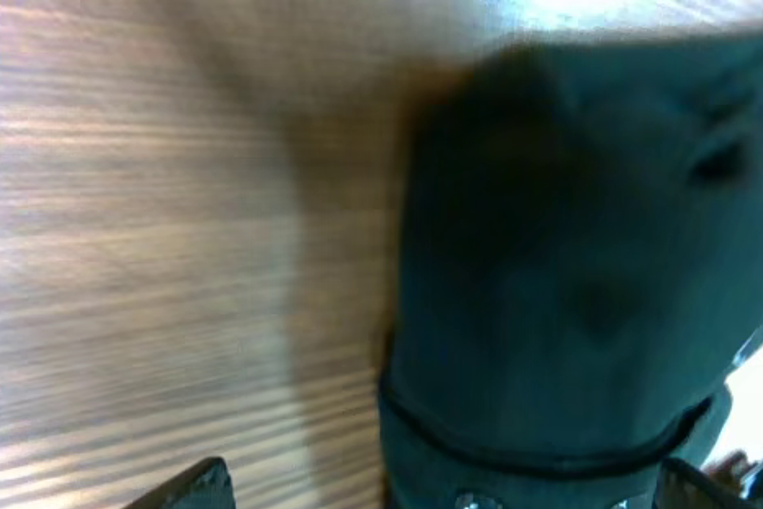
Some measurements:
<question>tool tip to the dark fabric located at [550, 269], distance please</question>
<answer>Approximately 2.1 inches</answer>
